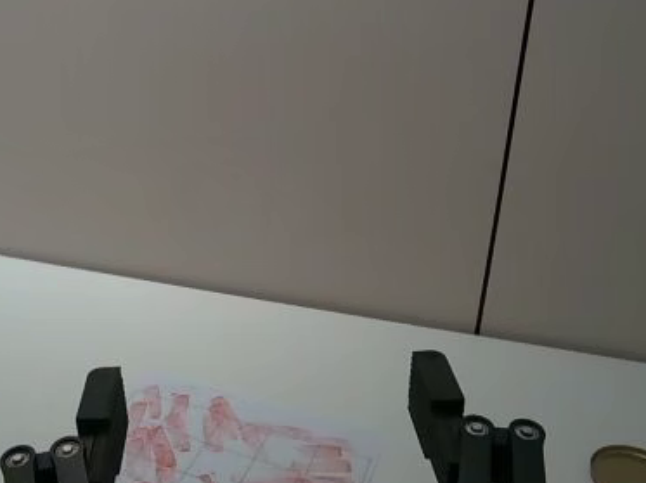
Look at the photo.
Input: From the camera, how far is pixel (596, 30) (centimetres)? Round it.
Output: Somewhere near 54 centimetres.
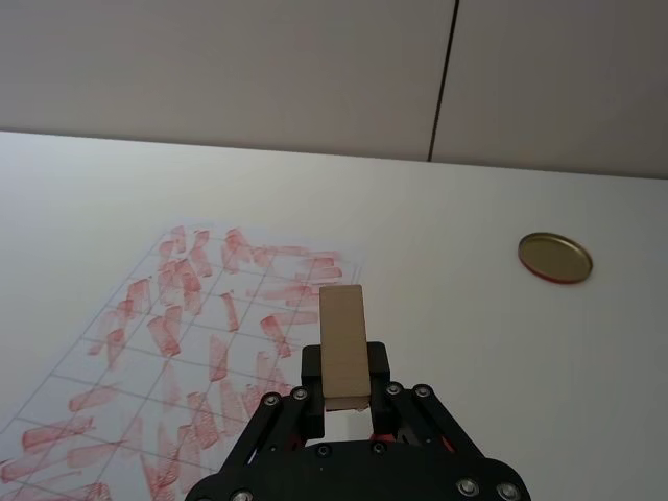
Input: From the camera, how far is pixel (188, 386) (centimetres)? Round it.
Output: Somewhere near 29 centimetres.
